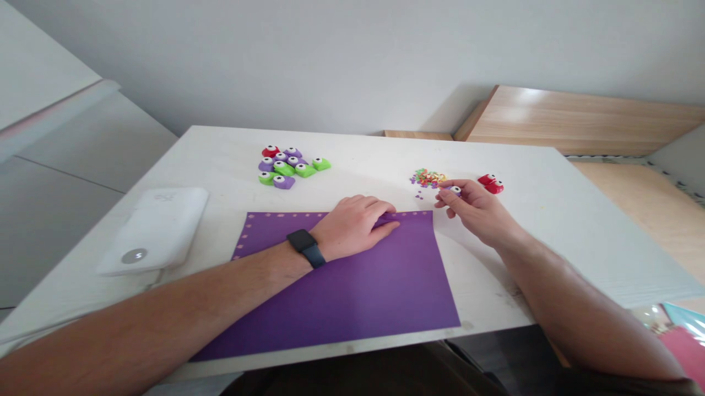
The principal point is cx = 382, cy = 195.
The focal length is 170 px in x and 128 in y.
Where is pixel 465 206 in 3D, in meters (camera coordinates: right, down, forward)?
(0.117, 0.021, 0.241)

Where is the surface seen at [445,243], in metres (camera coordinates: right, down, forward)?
(0.109, 0.109, 0.296)

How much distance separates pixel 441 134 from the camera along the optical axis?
99.1 cm

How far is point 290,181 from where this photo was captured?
306 mm

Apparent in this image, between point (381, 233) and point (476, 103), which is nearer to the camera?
point (381, 233)

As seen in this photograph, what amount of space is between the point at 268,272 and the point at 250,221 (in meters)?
0.13

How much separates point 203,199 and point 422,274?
1.208 ft

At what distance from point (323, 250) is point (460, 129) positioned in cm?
102.0

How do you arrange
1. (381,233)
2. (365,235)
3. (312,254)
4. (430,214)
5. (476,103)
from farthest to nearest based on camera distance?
(476,103)
(430,214)
(381,233)
(365,235)
(312,254)

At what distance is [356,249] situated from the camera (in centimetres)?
23.2

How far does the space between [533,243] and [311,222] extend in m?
0.31

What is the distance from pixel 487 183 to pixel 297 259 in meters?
0.41

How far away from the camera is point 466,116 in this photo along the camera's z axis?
860 millimetres

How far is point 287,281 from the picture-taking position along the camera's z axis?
19.3 centimetres

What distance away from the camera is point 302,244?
20.3 cm

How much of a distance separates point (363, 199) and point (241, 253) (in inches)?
7.68

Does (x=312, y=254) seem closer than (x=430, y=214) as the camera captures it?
Yes

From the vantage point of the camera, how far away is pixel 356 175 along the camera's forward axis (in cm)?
35.4

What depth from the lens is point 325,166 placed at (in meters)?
0.34

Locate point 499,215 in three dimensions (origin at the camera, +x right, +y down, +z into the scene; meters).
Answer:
(0.151, 0.034, 0.221)

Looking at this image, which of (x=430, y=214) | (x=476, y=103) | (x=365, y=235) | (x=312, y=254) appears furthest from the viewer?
(x=476, y=103)

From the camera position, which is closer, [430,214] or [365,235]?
[365,235]

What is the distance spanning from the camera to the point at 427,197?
347 mm
